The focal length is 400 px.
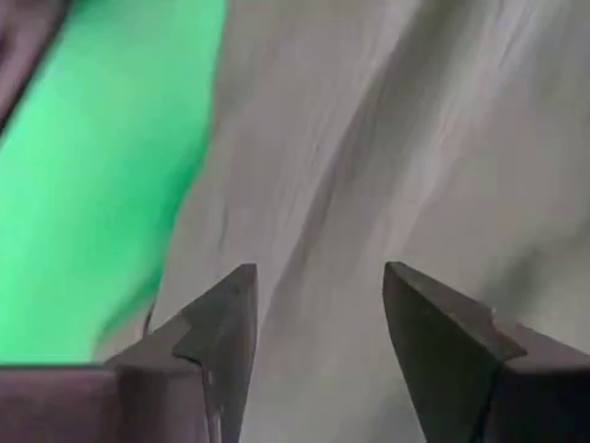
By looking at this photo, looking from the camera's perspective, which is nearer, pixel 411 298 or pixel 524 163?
pixel 411 298

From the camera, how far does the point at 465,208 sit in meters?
0.211

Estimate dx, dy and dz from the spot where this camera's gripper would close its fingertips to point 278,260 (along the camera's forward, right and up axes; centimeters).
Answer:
(7.9, -1.4, 0.1)

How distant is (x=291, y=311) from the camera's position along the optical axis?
194mm

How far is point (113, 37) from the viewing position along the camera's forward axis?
15.7 cm

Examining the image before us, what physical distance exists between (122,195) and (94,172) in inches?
0.56

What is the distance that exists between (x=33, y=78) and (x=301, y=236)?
0.129 metres

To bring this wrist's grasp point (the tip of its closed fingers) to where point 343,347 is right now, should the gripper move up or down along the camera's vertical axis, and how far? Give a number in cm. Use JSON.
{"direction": "down", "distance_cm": 4.5}

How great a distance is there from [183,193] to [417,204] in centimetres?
11.4

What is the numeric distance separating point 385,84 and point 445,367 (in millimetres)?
147

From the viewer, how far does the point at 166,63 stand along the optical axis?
0.536 ft

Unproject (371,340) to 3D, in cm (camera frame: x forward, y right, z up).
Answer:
(20.6, 3.9, -6.1)

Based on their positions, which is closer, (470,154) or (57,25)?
(57,25)

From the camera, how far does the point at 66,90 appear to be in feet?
0.508

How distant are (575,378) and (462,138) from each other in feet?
0.572

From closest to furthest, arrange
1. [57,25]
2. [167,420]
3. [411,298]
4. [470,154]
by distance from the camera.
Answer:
[167,420] → [411,298] → [57,25] → [470,154]

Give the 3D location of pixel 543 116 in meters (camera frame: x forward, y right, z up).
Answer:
(0.213, 0.130, 0.055)

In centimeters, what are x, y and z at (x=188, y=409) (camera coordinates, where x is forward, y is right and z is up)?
(5.4, -1.5, -2.6)

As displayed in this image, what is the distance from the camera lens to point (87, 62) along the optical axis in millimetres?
156

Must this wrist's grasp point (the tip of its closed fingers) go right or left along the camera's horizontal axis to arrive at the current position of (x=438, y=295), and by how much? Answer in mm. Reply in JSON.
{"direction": "right", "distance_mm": 24}

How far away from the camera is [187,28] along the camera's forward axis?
0.164 meters

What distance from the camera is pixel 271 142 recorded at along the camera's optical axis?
17.9cm

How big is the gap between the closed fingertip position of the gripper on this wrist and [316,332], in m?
0.096

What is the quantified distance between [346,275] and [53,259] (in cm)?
13.1

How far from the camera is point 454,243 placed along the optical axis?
211 millimetres

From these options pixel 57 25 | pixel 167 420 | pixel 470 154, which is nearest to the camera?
pixel 167 420

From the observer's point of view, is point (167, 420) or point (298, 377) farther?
point (298, 377)
